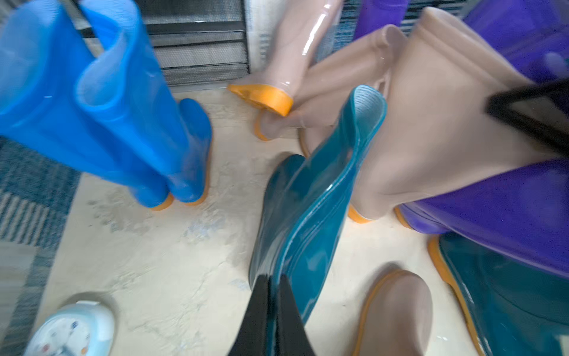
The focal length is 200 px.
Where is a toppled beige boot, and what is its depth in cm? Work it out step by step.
Position in the image: (441, 146)
Edges: (405, 47), (454, 189)
Apparent span = √((454 − 405)² + (189 − 47)²) = 150 px
True span ≈ 15.5 cm
Depth = focal length × true span / apparent span = 200 × 15.5 / 150 = 20.7 cm
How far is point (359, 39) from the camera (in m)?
0.30
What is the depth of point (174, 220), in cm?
38.2
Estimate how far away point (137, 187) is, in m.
0.31
